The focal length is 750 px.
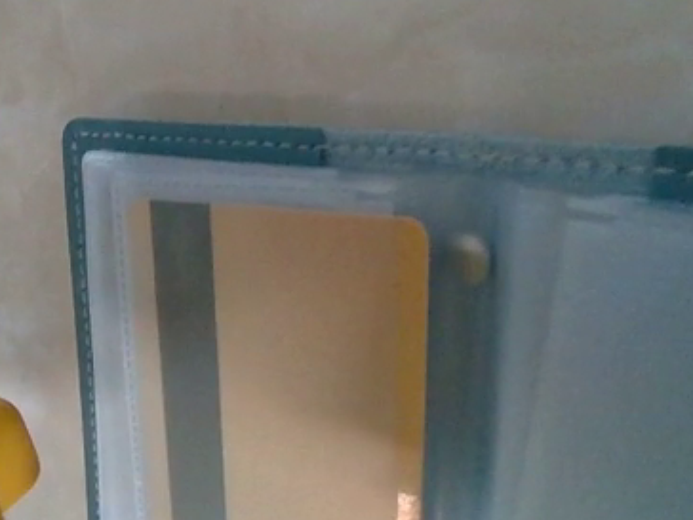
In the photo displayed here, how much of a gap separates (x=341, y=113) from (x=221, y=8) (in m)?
0.028

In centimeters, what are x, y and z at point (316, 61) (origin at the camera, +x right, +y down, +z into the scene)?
(-0.5, -2.9, 11.1)

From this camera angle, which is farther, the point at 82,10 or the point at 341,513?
the point at 82,10

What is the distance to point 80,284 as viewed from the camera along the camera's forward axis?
149 millimetres

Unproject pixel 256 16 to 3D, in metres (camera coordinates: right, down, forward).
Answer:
(-0.014, -0.038, 0.116)

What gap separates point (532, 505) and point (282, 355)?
1.56 inches

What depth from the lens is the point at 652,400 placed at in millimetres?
94

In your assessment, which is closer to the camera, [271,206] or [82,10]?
[271,206]

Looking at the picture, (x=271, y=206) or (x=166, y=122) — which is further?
(x=166, y=122)

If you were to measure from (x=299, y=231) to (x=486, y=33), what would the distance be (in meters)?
0.035

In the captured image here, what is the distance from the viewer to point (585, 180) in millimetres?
94

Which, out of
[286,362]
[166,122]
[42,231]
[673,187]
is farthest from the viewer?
[42,231]

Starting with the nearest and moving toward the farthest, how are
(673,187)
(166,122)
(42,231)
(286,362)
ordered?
(673,187) → (286,362) → (166,122) → (42,231)

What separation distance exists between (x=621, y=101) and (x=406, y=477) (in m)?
0.054

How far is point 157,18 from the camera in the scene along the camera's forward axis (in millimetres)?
127

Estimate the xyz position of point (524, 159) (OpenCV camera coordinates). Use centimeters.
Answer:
(2.2, -1.3, 9.8)

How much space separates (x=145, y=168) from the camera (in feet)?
0.408

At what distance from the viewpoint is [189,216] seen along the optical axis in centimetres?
11.6

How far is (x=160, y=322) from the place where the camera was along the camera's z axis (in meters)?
0.123

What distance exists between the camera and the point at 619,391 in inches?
3.78

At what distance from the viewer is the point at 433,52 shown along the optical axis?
0.333 ft
